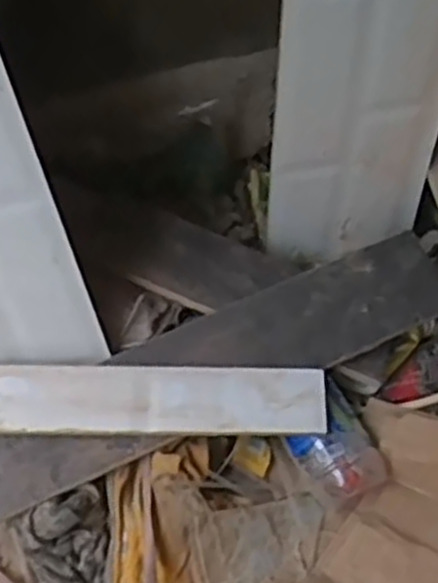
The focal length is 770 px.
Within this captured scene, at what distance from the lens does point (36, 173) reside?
1.590ft

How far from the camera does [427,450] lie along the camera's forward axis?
0.551 meters

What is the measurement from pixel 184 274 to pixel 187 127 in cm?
12.5

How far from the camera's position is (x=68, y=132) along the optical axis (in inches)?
24.42

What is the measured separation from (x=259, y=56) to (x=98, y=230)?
0.184 meters

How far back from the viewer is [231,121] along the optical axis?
25.19 inches

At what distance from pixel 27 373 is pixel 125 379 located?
6.9 cm

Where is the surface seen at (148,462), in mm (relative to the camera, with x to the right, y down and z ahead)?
(-51, 125, 561)

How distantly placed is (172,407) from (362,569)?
17.7 cm

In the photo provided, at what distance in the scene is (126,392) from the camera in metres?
0.562

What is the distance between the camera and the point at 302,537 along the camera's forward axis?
582 millimetres

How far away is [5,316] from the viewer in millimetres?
546

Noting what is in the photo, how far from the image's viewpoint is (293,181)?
0.634 meters

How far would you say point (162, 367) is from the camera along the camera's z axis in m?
0.573

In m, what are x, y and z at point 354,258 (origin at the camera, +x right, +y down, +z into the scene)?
(0.109, -0.026, 0.613)

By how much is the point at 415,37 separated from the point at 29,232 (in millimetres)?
294

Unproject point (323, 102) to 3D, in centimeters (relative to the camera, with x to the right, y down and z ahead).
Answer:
(7.8, -14.0, 57.2)
